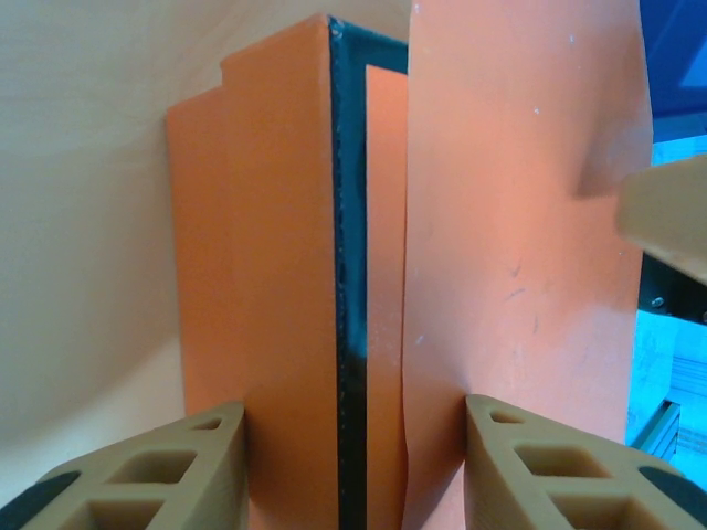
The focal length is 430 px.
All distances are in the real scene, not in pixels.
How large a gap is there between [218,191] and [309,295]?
0.134 feet

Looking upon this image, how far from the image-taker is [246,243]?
0.074m

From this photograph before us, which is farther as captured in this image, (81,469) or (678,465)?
(678,465)

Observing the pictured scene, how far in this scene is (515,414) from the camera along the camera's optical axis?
8.1cm

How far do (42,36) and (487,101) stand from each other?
0.309 ft

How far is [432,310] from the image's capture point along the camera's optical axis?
77 millimetres

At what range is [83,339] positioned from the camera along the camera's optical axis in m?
0.103

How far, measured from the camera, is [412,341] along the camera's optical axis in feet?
0.244

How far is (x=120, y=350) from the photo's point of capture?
0.109m

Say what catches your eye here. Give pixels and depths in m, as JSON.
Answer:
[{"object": "gift box", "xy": [349, 330], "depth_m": 0.064}]

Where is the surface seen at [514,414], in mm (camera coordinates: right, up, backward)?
(31, -29, -81)

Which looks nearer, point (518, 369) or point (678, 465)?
point (518, 369)

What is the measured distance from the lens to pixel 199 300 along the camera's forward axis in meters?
0.106

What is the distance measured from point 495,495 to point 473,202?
51mm

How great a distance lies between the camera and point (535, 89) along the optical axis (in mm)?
95

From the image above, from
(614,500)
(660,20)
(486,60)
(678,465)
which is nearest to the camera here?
(614,500)

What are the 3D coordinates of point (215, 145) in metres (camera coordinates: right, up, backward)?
(-0.028, 0.025, -0.091)

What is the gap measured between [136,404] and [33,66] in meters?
0.083
